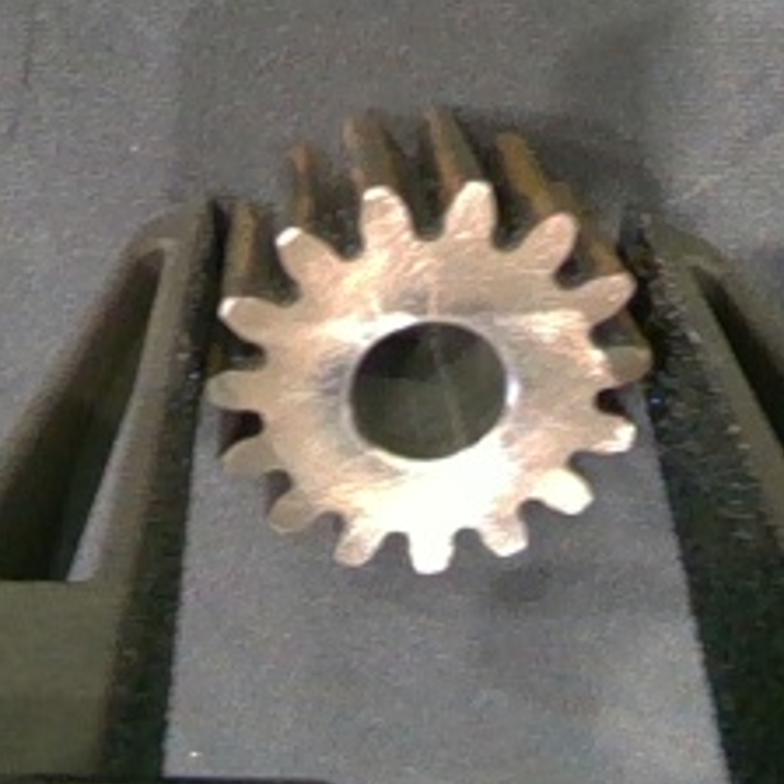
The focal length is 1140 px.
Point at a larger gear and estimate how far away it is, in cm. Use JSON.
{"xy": [390, 404], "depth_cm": 11.9}
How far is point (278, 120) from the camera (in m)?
0.122
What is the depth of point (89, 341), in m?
0.102
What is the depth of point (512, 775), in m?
0.165
